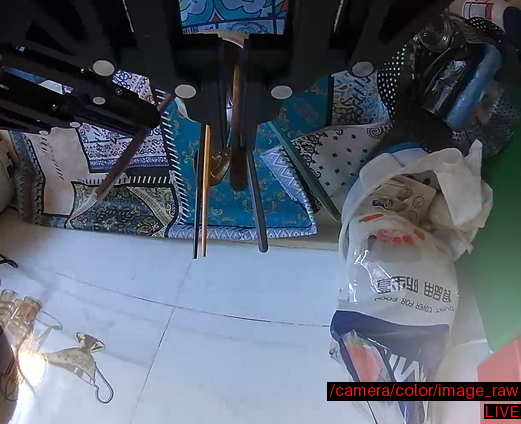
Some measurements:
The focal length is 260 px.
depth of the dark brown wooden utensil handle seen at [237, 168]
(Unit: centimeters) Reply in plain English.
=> It's 12.6 centimetres away.
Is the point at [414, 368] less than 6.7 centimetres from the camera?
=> No.
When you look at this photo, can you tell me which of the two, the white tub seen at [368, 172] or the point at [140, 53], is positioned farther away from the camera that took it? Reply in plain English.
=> I'd go with the white tub seen at [368, 172].
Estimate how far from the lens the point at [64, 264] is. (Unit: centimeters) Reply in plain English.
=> 35.3 centimetres, roughly.
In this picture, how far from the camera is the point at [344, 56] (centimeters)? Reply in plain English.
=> The camera is 6.8 centimetres from the point at [344, 56].
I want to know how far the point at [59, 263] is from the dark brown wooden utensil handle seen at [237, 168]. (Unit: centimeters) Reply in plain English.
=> Best guess: 42.3 centimetres.
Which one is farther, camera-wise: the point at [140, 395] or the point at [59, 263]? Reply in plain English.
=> The point at [59, 263] lies farther out.
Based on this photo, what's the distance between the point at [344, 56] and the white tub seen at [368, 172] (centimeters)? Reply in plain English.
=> That's roughly 20.2 centimetres.
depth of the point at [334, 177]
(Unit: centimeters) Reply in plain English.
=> It's about 34.9 centimetres away.
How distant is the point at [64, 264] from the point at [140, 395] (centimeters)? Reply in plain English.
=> Looks like 26.9 centimetres.
